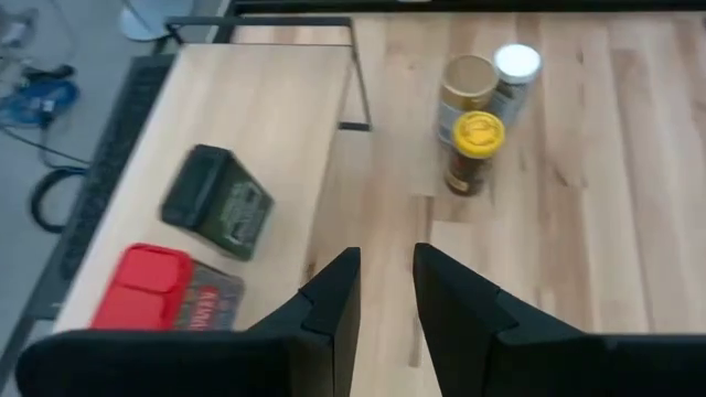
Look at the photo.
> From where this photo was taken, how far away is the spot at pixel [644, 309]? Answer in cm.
36.5 centimeters.
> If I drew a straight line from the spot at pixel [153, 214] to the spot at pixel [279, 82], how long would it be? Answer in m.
0.172 meters.
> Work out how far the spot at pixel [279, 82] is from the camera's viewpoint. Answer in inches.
14.0 inches.
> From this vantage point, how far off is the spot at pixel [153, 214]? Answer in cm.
31.7 centimeters.
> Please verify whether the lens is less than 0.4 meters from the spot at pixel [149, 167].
Yes.
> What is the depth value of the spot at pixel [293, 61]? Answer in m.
0.365 meters.
